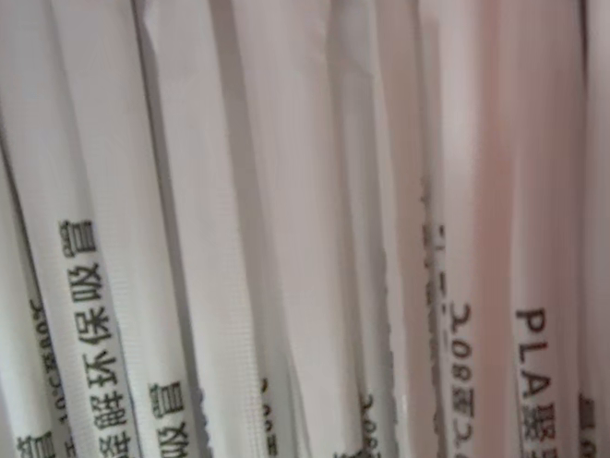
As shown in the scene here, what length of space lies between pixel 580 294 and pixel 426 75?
0.040 m

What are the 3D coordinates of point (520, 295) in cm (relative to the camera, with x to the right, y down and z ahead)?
(3.3, 0.9, 9.2)

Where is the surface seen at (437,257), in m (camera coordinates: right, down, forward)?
(0.022, 0.004, 0.101)

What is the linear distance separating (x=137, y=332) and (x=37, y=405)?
25 millimetres

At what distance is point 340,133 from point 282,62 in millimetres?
13

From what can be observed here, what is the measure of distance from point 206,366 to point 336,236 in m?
0.032

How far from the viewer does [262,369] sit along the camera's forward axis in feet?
0.371

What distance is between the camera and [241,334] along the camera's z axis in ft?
0.369

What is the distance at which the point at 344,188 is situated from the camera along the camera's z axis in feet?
0.347

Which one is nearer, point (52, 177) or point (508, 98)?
point (508, 98)

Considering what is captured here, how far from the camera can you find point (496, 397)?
9.3cm

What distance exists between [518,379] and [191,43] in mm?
71

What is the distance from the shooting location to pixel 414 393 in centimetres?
10.3

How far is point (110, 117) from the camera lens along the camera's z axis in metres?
0.116

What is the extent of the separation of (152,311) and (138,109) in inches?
1.23

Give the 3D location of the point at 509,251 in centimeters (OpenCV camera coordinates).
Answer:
(3.1, 0.3, 9.1)

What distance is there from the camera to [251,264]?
0.111 m

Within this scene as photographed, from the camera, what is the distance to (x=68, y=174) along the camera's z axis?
12.0 centimetres

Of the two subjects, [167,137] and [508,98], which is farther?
[167,137]

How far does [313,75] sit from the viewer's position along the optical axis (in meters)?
0.103
